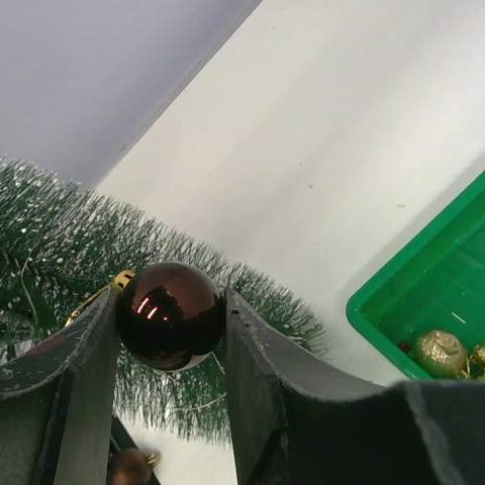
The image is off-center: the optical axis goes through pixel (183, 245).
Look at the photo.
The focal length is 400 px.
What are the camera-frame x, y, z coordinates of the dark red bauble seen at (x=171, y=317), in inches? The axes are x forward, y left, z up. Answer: (4.9, 0.2, -0.9)
